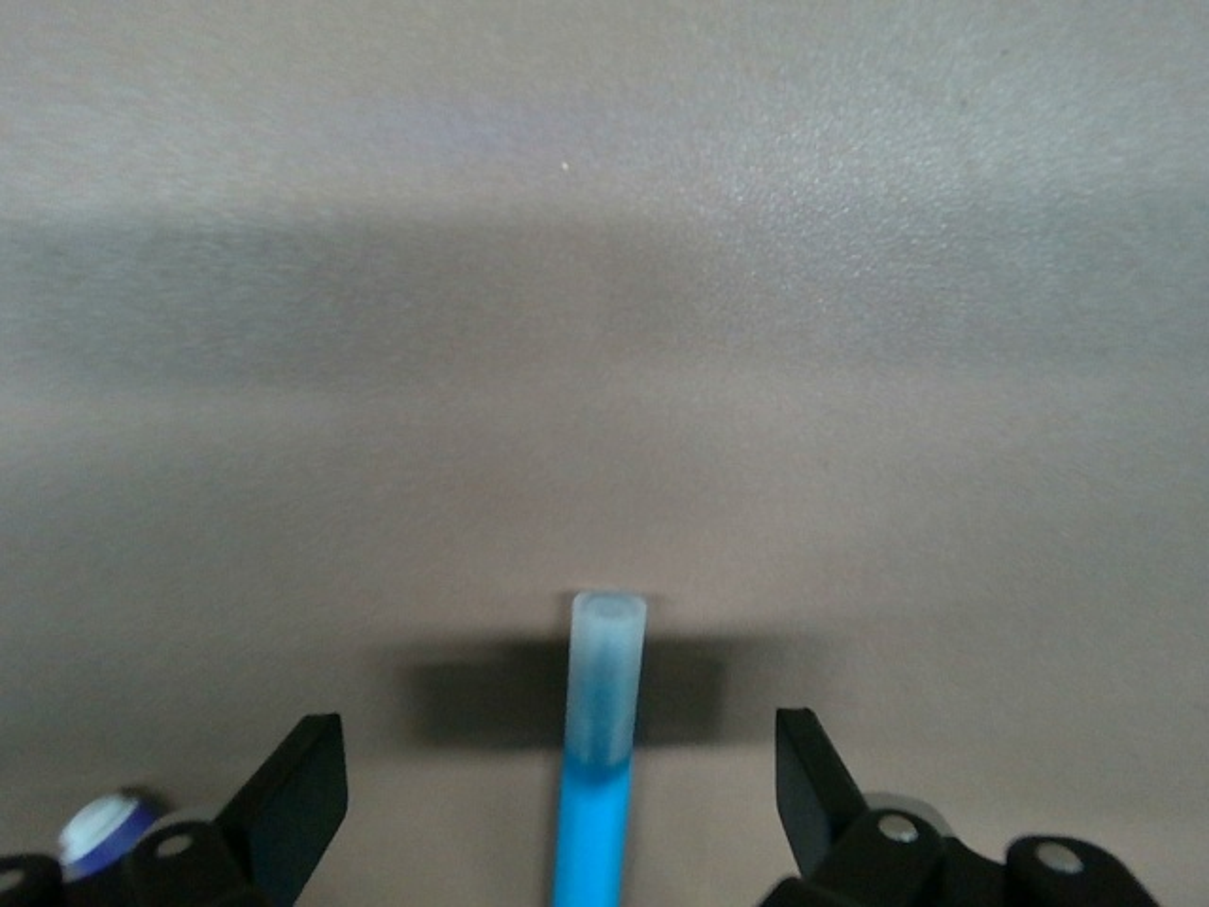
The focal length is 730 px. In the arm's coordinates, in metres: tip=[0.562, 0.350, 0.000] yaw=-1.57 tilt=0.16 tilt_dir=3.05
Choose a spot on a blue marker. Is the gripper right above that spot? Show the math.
Blue marker: at (607, 618)
Spot straight below the gripper: (560, 722)
Offset right in the image ≈ 0.011 m
Offset up in the image ≈ 0.027 m
Image right, in the arm's axes = (cos(yaw), sin(yaw)) = (cos(-1.57), sin(-1.57)) = (0.001, -1.000)
Image up, in the arm's axes = (-sin(yaw), cos(yaw)) = (1.000, 0.001)
Move = offset right × image right + offset up × image up = 0.011 × (0.001, -1.000) + 0.027 × (1.000, 0.001) = (0.027, -0.011) m
Target = tip + move = (0.562, 0.350) + (0.027, -0.011) = (0.589, 0.339) m
Distance to move = √(0.027² + (-0.011)²) = 0.029 m
Lined up (within 0.02 m)? 0.029 ≥ 0.02, so no
